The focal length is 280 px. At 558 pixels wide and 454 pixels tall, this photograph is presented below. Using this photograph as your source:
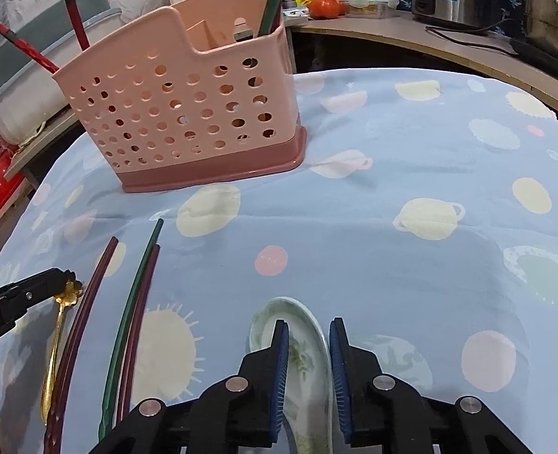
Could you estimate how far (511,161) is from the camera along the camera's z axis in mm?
164

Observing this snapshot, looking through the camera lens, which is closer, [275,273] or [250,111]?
[275,273]

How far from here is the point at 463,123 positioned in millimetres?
204

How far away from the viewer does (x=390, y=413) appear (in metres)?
0.059

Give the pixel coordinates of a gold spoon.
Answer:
[51, 372]

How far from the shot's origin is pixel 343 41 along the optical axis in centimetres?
63.4

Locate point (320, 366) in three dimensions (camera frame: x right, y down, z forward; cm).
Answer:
(1.7, 6.0, 11.3)

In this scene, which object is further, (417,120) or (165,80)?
(417,120)

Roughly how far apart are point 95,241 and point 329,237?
0.206 m

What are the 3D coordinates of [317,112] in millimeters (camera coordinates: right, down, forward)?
(35, -113, 262)

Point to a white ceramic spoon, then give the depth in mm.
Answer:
[306, 355], 118 mm

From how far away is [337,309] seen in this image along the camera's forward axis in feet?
0.438

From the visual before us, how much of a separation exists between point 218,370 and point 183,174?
0.532 feet

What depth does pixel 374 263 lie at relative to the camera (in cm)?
14.4

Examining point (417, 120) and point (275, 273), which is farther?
point (417, 120)

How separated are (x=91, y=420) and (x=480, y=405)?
0.198 m

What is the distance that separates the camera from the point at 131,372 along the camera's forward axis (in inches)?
5.30

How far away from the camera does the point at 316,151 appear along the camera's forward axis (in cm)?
22.0

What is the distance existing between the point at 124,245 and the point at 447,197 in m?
0.239
